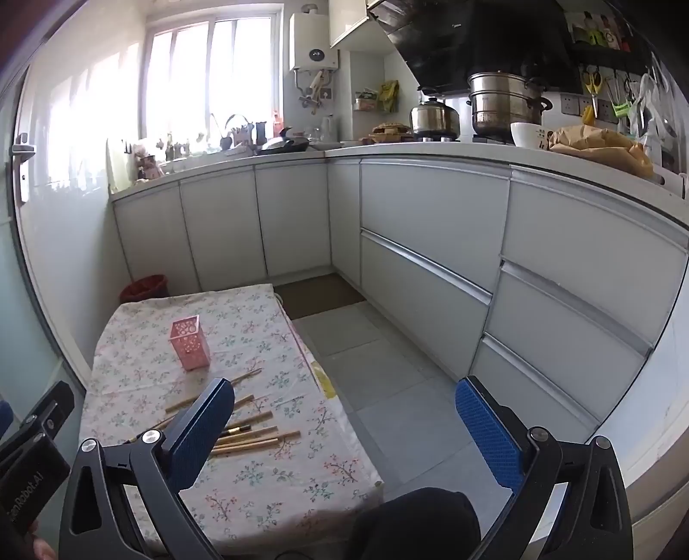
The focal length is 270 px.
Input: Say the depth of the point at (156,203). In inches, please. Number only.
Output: 39.8
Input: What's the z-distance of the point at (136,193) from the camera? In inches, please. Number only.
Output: 36.6
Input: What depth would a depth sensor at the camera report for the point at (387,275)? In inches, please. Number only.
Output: 42.7
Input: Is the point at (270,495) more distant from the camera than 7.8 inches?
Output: yes
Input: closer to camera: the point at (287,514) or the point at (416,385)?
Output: point at (287,514)
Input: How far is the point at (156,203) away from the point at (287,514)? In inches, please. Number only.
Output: 54.7
